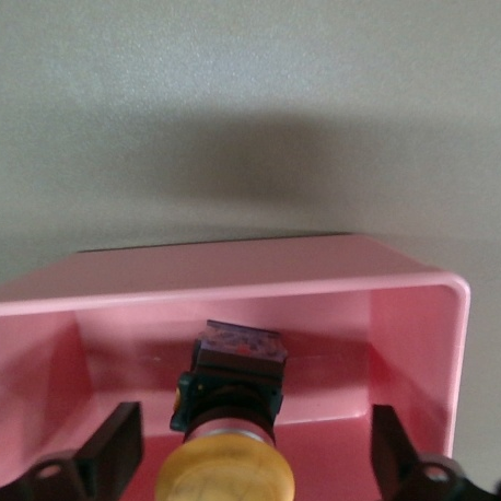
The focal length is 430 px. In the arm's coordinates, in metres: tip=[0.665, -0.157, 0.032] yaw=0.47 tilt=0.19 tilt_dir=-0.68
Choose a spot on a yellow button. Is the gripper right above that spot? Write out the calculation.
Yellow button: pixel (225, 486)
Going straight down, the gripper lands at: (258, 371)
Error right in the image ≈ -0.010 m
Error up in the image ≈ 0.015 m (measured parallel to the ground, though from here the point appears below the landing spot)
Image right, in the arm's axes = (cos(yaw), sin(yaw)) = (cos(0.47), sin(0.47)) = (0.892, 0.453)
Image up, in the arm's axes = (-sin(yaw), cos(yaw)) = (-0.453, 0.892)
Move = error right × image right + error up × image up = -0.010 × (0.892, 0.453) + 0.015 × (-0.453, 0.892) = (-0.016, 0.009) m
New position = tip + move = (0.665, -0.157) + (-0.016, 0.009) = (0.649, -0.148) m
Length of the move = √((-0.016)² + 0.009²) = 0.018 m
Lined up (within 0.02 m)? 0.018 < 0.02, so yes
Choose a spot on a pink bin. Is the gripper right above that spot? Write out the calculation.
Pink bin: pixel (264, 283)
Going straight down, the gripper lands at: (258, 371)
Error right in the image ≈ 0.003 m
Error up in the image ≈ 0.067 m
Image right, in the arm's axes = (cos(yaw), sin(yaw)) = (cos(0.47), sin(0.47)) = (0.892, 0.453)
Image up, in the arm's axes = (-sin(yaw), cos(yaw)) = (-0.453, 0.892)
Move = error right × image right + error up × image up = 0.003 × (0.892, 0.453) + 0.067 × (-0.453, 0.892) = (-0.028, 0.061) m
New position = tip + move = (0.665, -0.157) + (-0.028, 0.061) = (0.637, -0.096) m
Length of the move = √((-0.028)² + 0.061²) = 0.067 m
Lined up (within 0.02 m)? 0.067 ≥ 0.02, so no
